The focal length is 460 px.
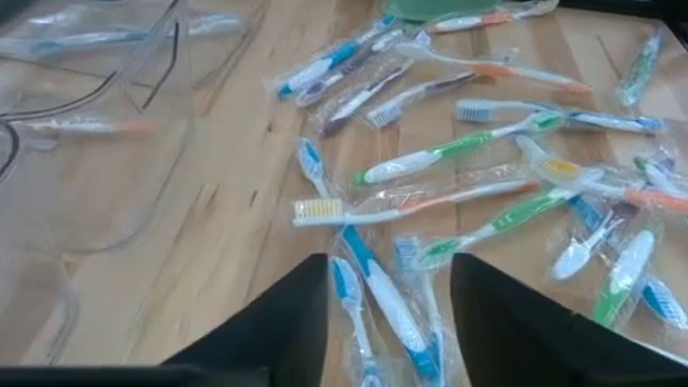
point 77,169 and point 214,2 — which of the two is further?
point 214,2

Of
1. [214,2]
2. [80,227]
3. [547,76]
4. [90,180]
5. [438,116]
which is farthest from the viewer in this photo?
[214,2]

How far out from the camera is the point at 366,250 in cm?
27.8

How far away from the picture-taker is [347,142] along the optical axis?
36.1 centimetres

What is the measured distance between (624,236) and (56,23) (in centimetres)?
53.6

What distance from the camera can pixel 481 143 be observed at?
1.194 ft

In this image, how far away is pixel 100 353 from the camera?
233mm

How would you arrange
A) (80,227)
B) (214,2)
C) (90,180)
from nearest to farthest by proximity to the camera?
(80,227)
(90,180)
(214,2)

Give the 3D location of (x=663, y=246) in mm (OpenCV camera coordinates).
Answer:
(213, 35, 300)

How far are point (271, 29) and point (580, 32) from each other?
0.35 m

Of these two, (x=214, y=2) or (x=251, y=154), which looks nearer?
(x=251, y=154)

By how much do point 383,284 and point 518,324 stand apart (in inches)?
7.43

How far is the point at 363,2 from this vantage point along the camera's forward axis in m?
0.55

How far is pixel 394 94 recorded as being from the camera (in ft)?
1.34

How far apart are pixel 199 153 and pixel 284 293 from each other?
28.2 cm

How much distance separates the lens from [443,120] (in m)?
0.39

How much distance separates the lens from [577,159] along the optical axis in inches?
14.26

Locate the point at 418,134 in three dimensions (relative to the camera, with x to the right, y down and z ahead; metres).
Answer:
(0.061, -0.047, 0.372)

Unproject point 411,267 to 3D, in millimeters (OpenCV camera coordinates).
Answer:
(40, 43, 269)

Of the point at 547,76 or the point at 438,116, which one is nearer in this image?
the point at 438,116

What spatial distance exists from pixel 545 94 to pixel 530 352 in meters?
0.41

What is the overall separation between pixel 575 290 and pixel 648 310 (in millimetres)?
40

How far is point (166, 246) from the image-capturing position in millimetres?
282
